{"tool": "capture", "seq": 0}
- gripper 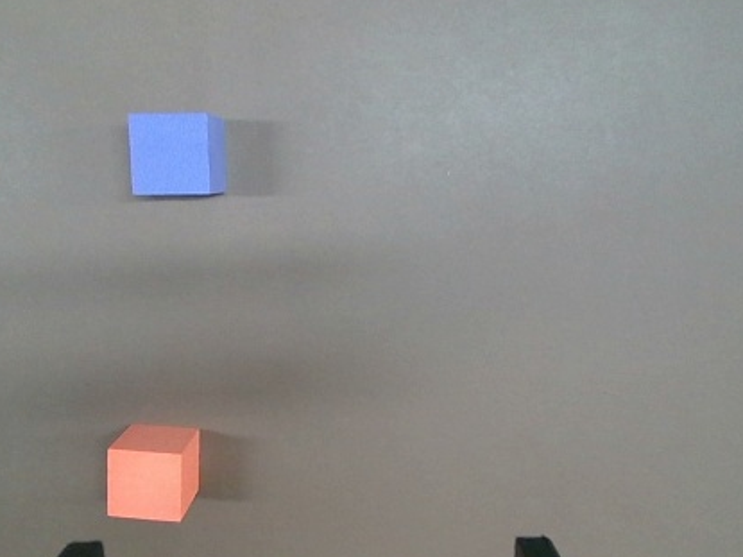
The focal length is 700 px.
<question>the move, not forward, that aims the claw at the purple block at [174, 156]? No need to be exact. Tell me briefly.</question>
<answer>Go 122mm to the left and 124mm up.</answer>
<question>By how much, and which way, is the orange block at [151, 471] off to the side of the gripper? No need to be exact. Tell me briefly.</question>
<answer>154mm to the left, more or less.</answer>
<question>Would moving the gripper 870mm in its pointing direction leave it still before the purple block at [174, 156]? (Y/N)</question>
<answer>N.</answer>
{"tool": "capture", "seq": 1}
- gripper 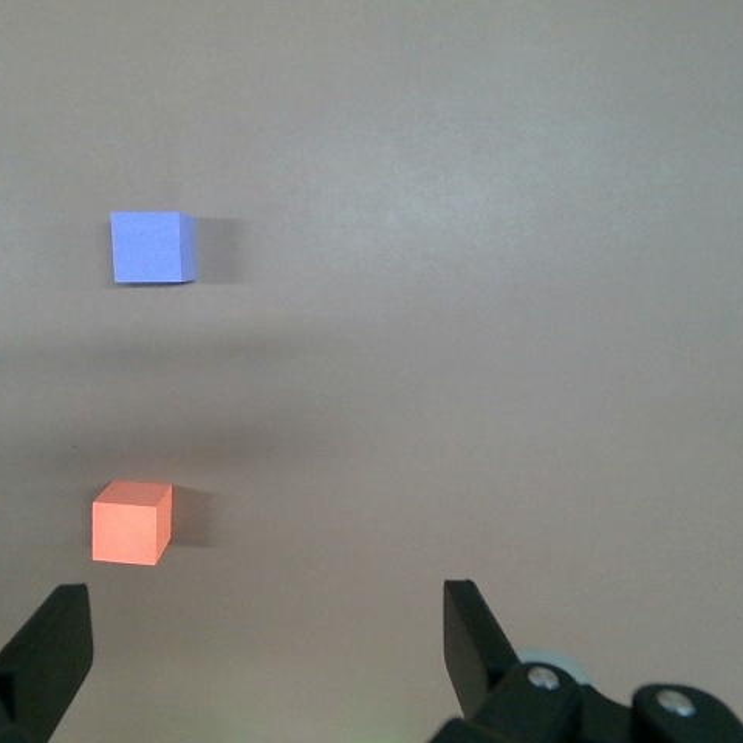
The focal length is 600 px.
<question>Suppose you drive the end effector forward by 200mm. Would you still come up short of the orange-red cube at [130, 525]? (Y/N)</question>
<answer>Y.</answer>
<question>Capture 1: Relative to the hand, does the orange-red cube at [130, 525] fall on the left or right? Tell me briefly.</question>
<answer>Easy: left.</answer>
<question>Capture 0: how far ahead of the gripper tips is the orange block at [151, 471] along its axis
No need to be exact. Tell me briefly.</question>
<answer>Roughly 391mm ahead of the tips.</answer>
